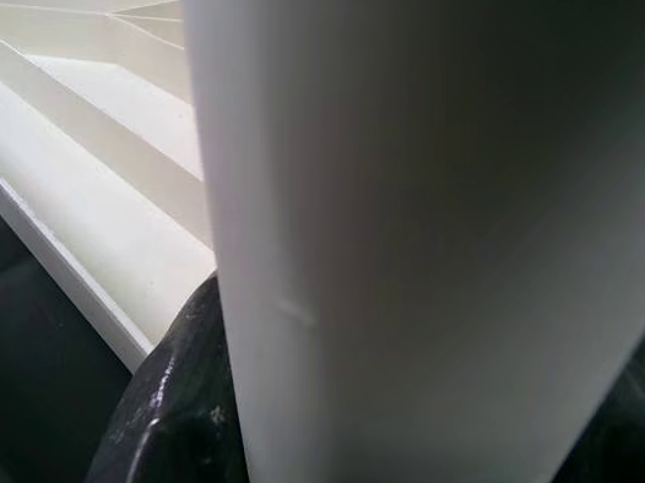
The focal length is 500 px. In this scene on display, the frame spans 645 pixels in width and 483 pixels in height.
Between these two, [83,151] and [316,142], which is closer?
[316,142]

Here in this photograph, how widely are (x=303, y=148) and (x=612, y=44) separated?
3.0cm

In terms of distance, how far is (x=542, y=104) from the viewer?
1.77 inches

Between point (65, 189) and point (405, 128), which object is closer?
point (405, 128)

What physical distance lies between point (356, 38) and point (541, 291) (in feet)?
0.11

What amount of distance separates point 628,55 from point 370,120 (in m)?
0.02

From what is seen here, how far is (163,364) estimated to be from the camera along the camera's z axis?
64mm

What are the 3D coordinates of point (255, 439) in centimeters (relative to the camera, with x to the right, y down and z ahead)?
(-0.8, 2.5, 6.4)

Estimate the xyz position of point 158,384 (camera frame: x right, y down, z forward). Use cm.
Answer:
(-2.0, 1.7, 6.2)

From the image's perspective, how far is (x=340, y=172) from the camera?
0.05 m

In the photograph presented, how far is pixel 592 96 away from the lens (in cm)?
4.5

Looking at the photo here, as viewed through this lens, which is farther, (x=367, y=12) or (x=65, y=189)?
(x=65, y=189)

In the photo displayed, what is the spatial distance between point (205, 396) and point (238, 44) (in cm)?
4.1

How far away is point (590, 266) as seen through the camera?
56mm

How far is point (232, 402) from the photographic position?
0.06 meters

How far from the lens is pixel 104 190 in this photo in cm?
19.4

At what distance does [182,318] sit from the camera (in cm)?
7.1

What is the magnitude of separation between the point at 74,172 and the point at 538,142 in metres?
0.20

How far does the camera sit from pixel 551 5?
0.04m

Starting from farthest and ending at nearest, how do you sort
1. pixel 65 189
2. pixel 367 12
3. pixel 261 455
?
pixel 65 189 > pixel 261 455 > pixel 367 12

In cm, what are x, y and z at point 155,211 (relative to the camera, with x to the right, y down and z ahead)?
(-6.3, -1.1, 18.6)

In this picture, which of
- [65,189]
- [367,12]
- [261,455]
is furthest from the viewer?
[65,189]
